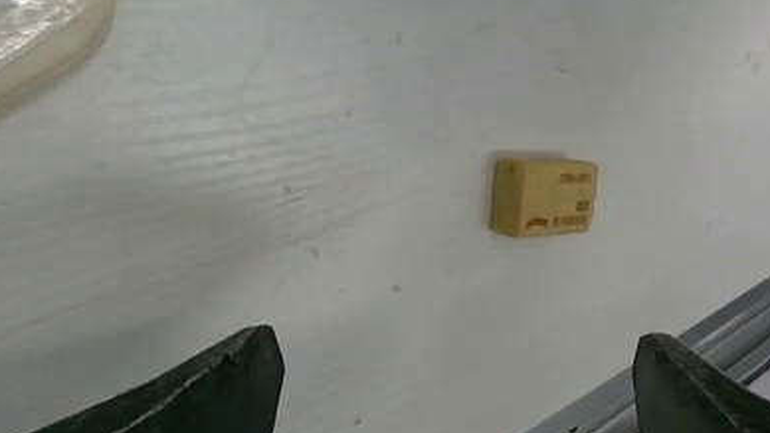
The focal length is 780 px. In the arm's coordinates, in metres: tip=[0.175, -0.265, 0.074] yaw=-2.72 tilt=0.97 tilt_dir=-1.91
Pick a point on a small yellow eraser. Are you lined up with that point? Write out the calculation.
Small yellow eraser: at (543, 194)
Spot straight below the gripper: (292, 287)
Error right in the picture ≈ 0.076 m
Error up in the picture ≈ 0.015 m
Picture right, in the arm's axes = (cos(yaw), sin(yaw)) = (cos(-2.72), sin(-2.72)) = (-0.912, -0.409)
Picture up, in the arm's axes = (-sin(yaw), cos(yaw)) = (0.409, -0.912)
Move = error right × picture right + error up × picture up = 0.076 × (-0.912, -0.409) + 0.015 × (0.409, -0.912) = (-0.063, -0.045) m
Target = tip + move = (0.175, -0.265) + (-0.063, -0.045) = (0.112, -0.310) m
Distance to move = √((-0.063)² + (-0.045)²) = 0.077 m
Lined up (within 0.02 m)? 0.077 ≥ 0.02, so no
